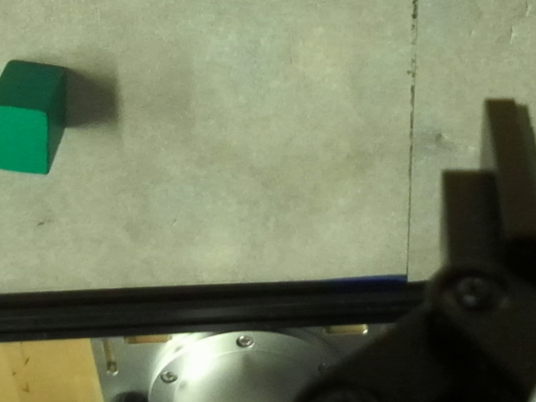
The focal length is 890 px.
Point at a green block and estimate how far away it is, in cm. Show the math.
Pixel: (29, 91)
Opposite edges: (18, 171), (33, 63)
Apparent size = sqrt((33 - 18)**2 + (171 - 63)**2) = 109 px
Physical size ~ 5.3 cm
Depth = focal length * physical size / apparent size = 890 * 5.3 / 109 = 43.3 cm
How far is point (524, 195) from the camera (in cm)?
11.9
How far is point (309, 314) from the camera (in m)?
0.528
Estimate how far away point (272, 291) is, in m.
0.523
